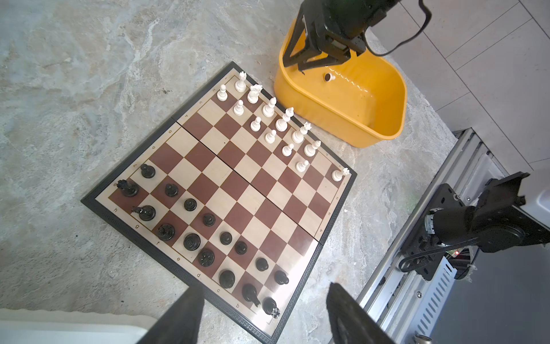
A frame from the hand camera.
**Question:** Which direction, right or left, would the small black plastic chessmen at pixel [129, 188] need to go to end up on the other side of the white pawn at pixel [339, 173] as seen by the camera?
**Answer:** right

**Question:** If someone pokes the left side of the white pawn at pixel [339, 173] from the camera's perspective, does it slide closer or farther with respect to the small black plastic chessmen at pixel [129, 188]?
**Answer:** farther

